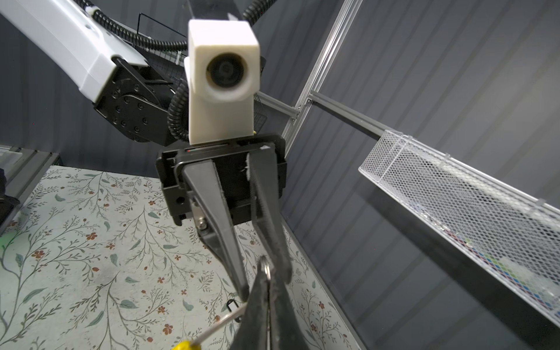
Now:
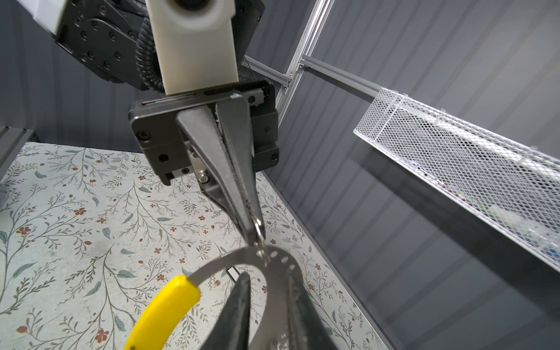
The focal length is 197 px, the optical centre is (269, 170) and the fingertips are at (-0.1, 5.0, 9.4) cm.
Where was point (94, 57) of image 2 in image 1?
[126, 124]
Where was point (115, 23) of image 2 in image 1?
[144, 96]
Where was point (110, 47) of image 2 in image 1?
[138, 115]
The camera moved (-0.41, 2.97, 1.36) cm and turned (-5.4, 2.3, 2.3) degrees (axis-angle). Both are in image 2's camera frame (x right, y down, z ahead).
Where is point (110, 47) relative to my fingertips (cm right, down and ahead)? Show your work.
Match in image 1: (138, 115)
Lens distortion: small, but non-square pixels can throw off triangulation
Estimated depth ≈ 17.1 cm
Right of the camera ≈ -13.9 cm
Down from the camera ≈ -10.1 cm
Offset = (right, down, depth) - fingertips = (-13.9, -10.1, 17.1) - (-0.1, 5.0, 9.4) = (-13.8, -15.1, 7.7) cm
Between the fingers? no
